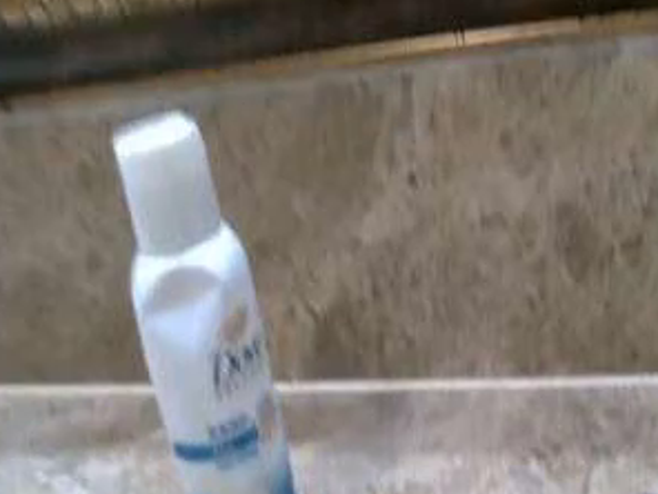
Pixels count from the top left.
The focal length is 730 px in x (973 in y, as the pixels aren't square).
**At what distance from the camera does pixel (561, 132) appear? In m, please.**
0.314m.

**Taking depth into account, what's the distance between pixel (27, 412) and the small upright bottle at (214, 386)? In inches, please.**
9.5in.

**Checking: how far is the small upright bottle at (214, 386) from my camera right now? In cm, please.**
24.2cm.

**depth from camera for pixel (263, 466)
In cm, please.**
25.5cm.

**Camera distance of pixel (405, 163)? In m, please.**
0.344m.

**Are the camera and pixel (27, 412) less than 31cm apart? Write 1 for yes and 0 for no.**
0

